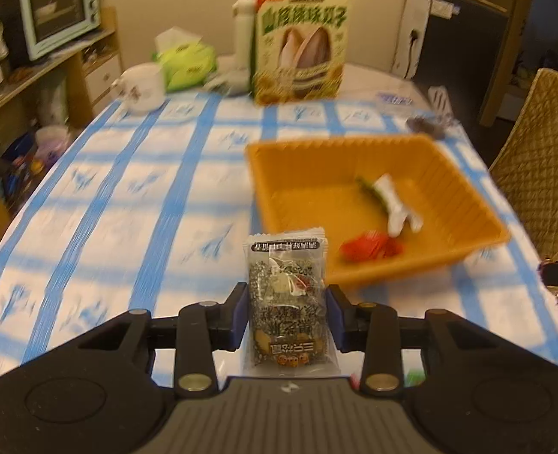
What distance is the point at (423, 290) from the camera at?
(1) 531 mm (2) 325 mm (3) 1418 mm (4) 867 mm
(2) 325 mm
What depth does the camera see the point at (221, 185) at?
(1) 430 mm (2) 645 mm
(1) 430 mm
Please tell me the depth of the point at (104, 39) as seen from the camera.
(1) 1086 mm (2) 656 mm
(1) 1086 mm
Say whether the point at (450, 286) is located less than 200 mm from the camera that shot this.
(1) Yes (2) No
(2) No
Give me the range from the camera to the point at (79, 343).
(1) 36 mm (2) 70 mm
(2) 70 mm
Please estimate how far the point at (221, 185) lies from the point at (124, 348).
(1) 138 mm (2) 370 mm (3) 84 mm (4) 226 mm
(2) 370 mm
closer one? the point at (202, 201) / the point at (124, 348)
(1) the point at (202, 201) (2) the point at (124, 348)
(2) the point at (124, 348)
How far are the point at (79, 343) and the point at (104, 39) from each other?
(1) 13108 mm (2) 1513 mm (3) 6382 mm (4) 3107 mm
(2) 1513 mm
